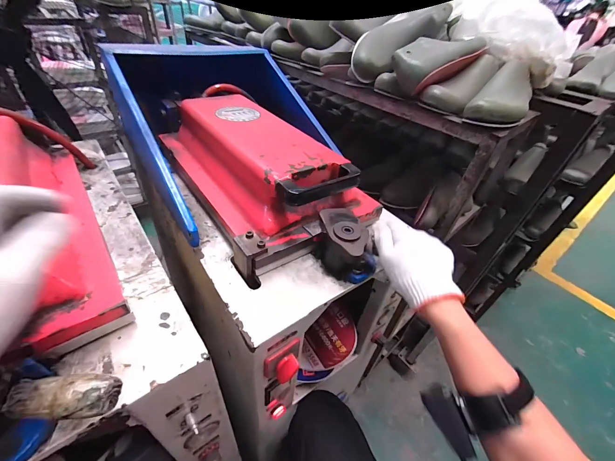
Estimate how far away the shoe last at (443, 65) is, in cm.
55.9
